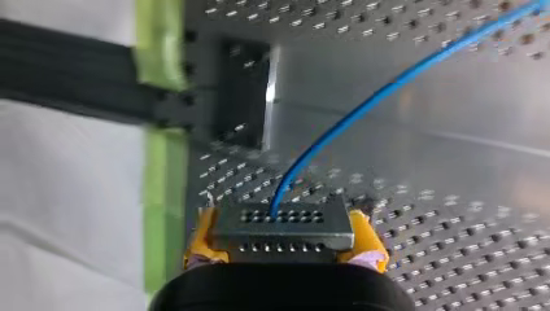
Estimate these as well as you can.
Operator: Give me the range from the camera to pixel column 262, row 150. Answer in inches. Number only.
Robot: 15
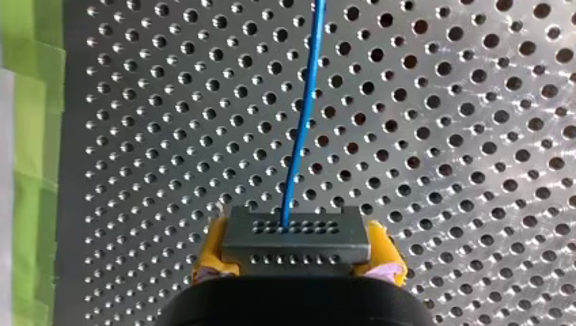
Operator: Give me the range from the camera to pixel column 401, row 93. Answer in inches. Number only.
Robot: 10
